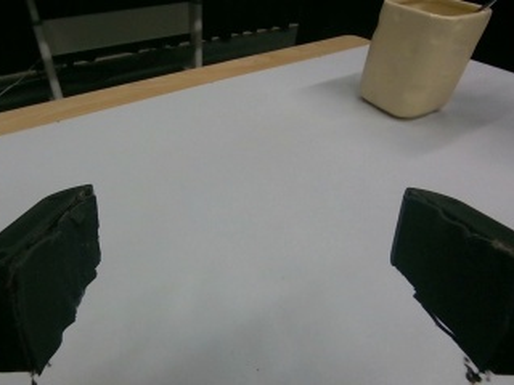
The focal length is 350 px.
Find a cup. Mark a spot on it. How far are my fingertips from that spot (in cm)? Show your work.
Where the fingertips would meet: at (243, 216), depth ≈ 11.4 cm
Cup: at (429, 29), depth ≈ 33.4 cm
Ahead = object depth - fingertip depth = 33.4 - 11.4 = 22.0 cm
Right of the fingertips ≈ 19.9 cm
Down from the fingertips ≈ -16.5 cm
Distance = √(ahead² + right² + down²) = √(22.0² + 19.9² + (-16.5)²) = 33.9 cm
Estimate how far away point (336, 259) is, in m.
0.25
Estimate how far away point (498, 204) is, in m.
0.29
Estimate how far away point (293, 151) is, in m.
0.35
